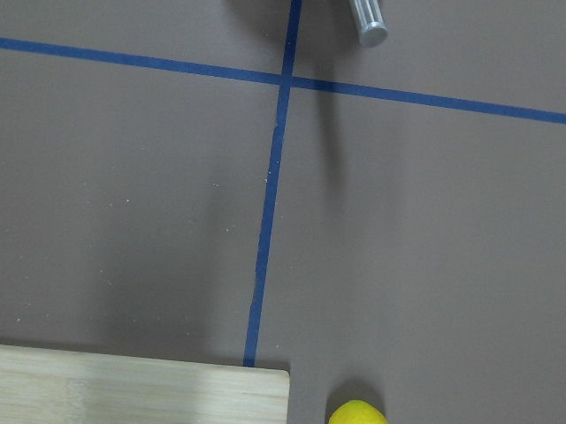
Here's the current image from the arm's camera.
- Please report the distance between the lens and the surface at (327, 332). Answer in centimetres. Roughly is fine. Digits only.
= 36
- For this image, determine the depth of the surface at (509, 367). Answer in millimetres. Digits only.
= 363
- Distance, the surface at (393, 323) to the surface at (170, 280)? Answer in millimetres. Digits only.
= 200
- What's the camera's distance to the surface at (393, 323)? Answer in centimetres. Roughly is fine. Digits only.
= 36
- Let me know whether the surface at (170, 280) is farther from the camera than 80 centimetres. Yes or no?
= No
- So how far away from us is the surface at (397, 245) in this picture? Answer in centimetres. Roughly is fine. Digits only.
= 37
